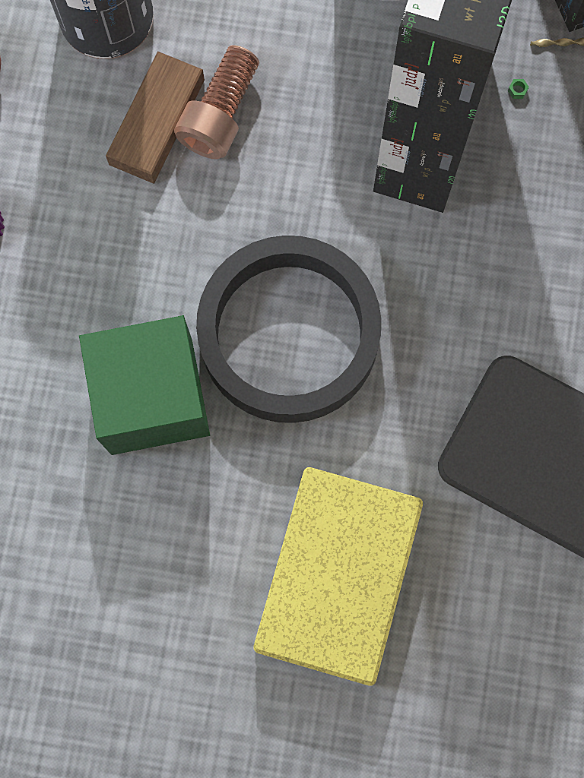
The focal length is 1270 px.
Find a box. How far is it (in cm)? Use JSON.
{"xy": [435, 95], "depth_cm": 56.1}
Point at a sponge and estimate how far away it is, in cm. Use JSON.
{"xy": [338, 576], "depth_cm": 62.7}
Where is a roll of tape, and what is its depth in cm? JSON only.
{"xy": [279, 257], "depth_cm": 67.0}
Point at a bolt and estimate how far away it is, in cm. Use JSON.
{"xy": [217, 106], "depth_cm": 68.1}
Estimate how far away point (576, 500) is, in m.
0.652
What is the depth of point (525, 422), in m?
0.661
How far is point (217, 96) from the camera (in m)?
0.682
